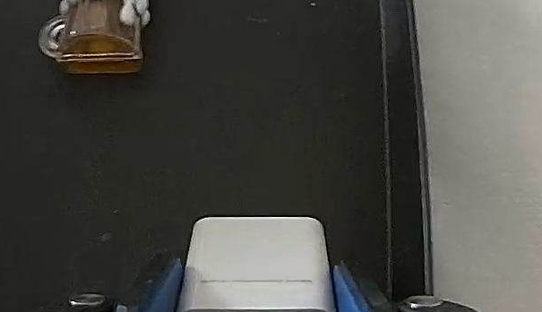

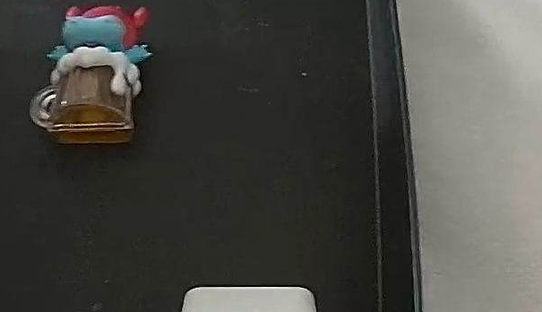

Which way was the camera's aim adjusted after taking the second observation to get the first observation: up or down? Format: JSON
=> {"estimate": "down"}
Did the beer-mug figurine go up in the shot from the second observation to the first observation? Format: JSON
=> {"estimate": "yes"}
